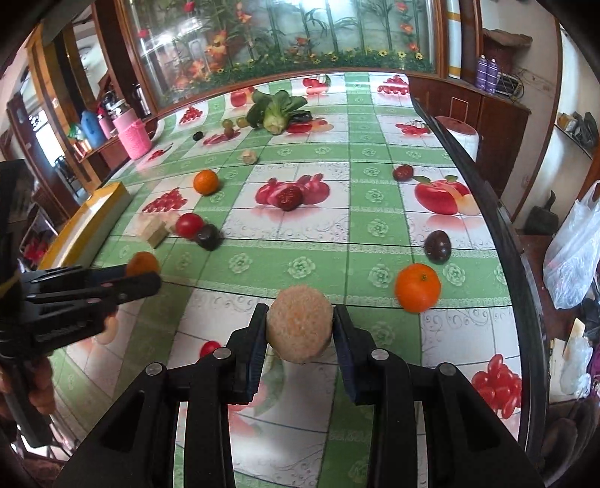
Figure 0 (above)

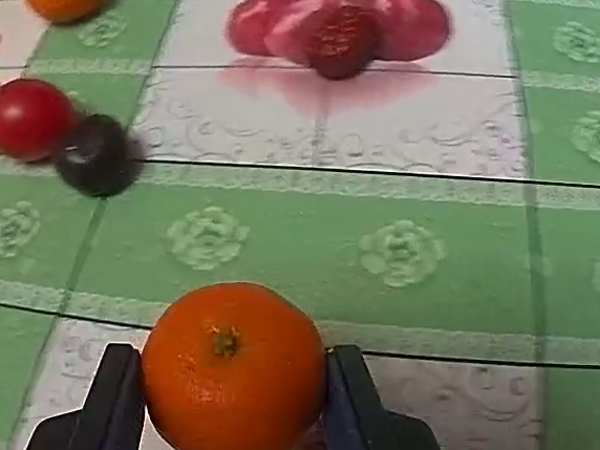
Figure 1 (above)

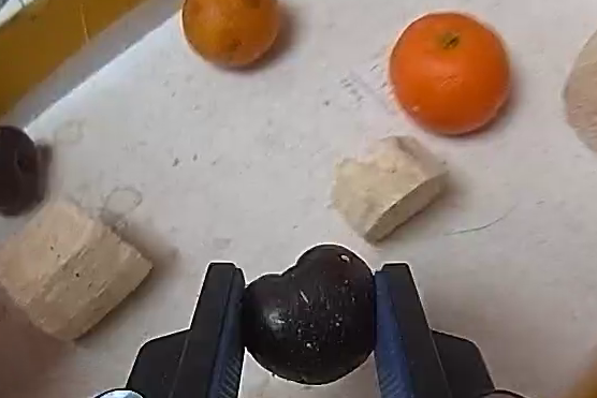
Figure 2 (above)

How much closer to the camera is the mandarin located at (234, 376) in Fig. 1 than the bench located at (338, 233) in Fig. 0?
10.6 centimetres
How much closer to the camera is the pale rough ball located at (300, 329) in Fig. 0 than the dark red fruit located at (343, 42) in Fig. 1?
11.4 centimetres
